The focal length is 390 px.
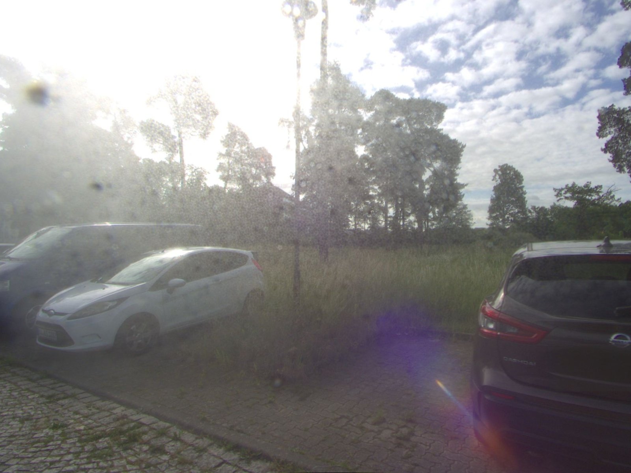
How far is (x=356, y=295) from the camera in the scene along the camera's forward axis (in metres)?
6.73

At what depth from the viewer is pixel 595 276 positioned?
8.68 feet

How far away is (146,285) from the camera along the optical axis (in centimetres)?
590

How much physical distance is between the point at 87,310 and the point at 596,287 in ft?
19.1

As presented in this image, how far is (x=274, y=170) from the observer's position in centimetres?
6453

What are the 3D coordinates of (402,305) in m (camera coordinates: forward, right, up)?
(7.70, 1.77, -1.33)

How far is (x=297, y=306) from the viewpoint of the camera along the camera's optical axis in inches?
238

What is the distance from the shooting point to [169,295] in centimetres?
610

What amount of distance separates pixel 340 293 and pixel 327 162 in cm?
1354

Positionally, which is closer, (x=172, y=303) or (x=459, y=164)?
(x=172, y=303)

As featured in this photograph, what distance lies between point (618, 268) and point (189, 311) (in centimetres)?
574

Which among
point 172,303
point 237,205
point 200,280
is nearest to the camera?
point 172,303

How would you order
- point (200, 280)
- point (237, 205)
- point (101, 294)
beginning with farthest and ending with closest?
1. point (237, 205)
2. point (200, 280)
3. point (101, 294)

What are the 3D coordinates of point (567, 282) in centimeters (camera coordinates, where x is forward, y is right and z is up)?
(272, 183, -32)

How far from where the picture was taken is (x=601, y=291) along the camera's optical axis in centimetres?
276

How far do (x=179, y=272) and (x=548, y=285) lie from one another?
6555 mm

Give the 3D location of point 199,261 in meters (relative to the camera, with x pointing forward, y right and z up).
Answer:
(7.18, -2.11, -0.44)

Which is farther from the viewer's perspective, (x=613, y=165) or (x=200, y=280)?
(x=613, y=165)

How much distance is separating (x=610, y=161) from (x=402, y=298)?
42.4 metres

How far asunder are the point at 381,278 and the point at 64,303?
538cm

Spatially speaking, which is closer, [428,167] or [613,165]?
[613,165]

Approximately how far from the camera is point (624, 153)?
124 feet

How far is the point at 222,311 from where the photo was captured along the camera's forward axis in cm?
699
